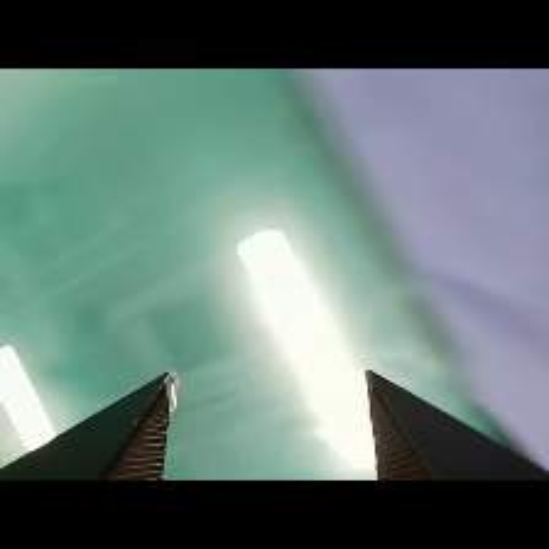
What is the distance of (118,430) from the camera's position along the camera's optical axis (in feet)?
0.41

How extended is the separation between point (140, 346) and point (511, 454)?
0.37 m

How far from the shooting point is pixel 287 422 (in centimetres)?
43.1

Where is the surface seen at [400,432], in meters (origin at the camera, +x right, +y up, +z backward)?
(0.040, -0.031, -0.138)

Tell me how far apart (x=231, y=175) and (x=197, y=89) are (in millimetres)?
65

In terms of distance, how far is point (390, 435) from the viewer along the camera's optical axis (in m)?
0.15

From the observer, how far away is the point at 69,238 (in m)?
0.46

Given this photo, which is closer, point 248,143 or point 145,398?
point 145,398

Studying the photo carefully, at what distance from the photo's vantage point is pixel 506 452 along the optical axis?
4.69 inches

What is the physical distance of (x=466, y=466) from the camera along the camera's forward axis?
11.2 centimetres

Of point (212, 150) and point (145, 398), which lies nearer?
point (145, 398)

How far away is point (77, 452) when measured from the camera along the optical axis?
113 mm

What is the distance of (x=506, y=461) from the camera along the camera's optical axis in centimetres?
11.3

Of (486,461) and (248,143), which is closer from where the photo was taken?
(486,461)

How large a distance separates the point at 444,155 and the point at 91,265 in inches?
11.07

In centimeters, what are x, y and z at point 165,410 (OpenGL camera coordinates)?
(-2.0, -2.9, -15.7)

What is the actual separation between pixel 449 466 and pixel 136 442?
0.07 metres

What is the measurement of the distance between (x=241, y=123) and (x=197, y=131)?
0.03 m

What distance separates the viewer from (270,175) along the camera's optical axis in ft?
1.30

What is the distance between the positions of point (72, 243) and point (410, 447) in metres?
0.39

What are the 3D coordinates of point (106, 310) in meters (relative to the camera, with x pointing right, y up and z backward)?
(-0.108, -0.004, -0.461)
